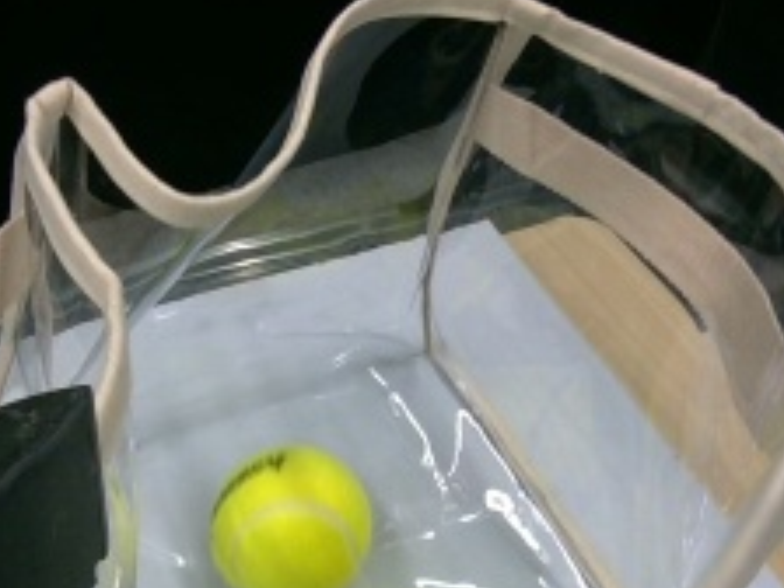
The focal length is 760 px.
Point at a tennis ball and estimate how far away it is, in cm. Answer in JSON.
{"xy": [295, 519], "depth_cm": 30.5}
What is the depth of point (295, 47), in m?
1.142
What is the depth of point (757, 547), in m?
0.246
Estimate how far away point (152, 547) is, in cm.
34.5
